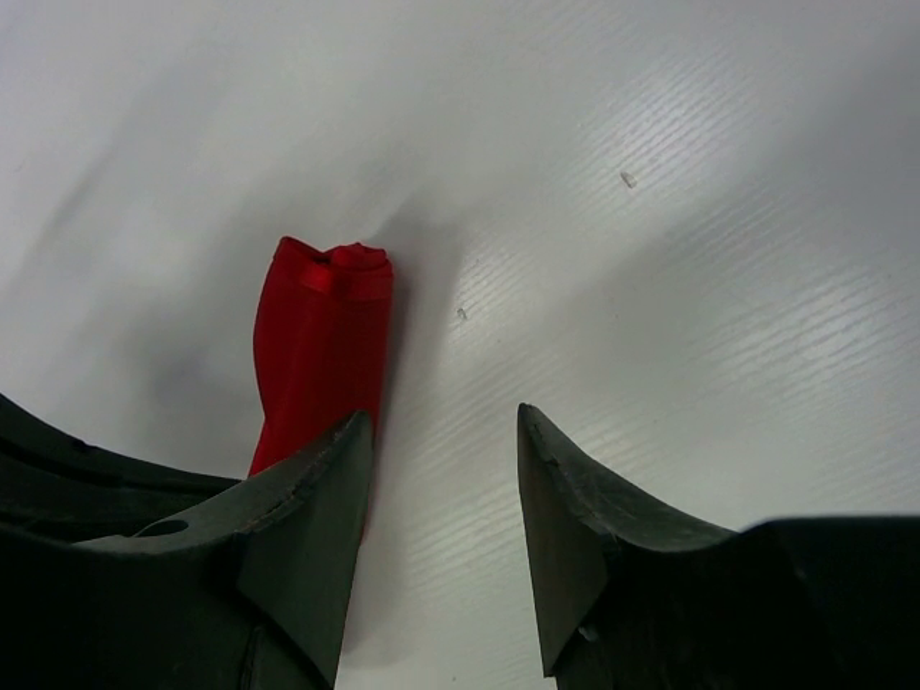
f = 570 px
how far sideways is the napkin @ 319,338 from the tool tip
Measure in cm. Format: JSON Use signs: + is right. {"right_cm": -4.7}
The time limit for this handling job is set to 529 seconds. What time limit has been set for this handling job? 529 seconds
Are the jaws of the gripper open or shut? The jaws of the gripper are open.
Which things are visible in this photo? Folded red cloth, dark gripper jaws, pale surface
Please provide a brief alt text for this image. Dark gripper above a pale surface beside red fabric
